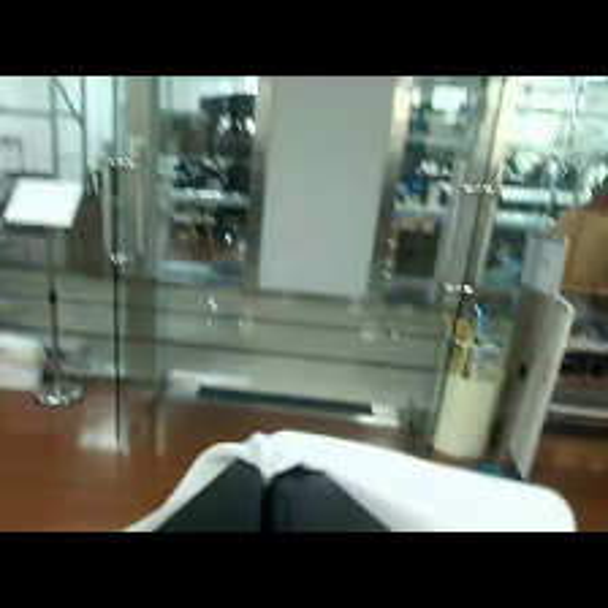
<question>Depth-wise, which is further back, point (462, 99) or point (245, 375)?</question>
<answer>point (245, 375)</answer>
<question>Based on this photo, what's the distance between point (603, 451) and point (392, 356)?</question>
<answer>1.7 ft</answer>
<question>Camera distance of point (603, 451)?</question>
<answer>4.8 ft</answer>
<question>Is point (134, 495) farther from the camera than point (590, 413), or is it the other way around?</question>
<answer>point (590, 413)</answer>
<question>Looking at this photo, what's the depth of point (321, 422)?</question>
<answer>4.9 ft</answer>
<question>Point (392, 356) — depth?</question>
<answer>5.0 ft</answer>
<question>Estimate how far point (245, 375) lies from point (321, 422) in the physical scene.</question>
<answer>0.8 ft</answer>
